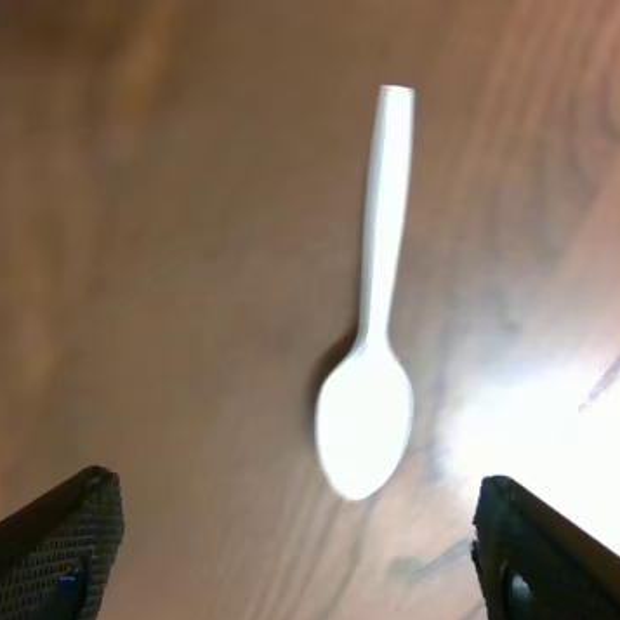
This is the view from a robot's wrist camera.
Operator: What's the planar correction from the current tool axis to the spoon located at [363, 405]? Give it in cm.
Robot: 2.9 centimetres right / 6.7 centimetres down.
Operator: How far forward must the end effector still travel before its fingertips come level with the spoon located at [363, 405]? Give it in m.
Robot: 0.133 metres.
